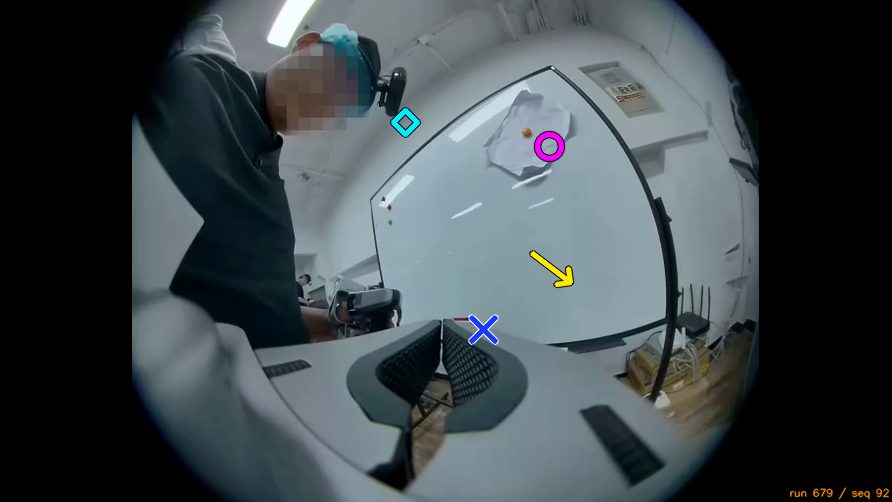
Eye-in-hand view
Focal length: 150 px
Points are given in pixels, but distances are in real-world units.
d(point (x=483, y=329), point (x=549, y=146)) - 506 millimetres.
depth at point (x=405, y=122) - 1249 millimetres.
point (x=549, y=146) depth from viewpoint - 326 millimetres.
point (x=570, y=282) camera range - 326 millimetres.
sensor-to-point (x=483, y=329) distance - 85 millimetres.
